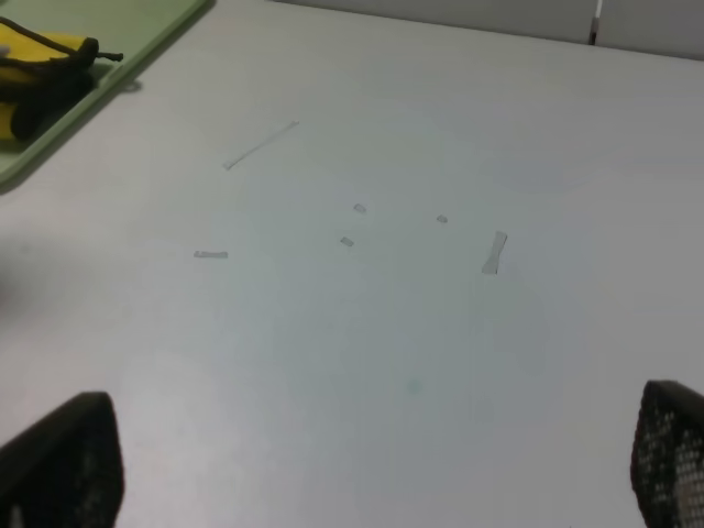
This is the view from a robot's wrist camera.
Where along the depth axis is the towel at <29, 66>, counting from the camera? 60.7 cm.
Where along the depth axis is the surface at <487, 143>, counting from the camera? 56.3 cm.
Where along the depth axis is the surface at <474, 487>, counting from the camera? 36.4 cm.
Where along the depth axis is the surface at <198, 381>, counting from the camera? 43.2 cm.
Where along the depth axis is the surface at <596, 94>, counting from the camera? 59.3 cm.
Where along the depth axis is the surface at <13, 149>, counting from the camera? 61.1 cm.
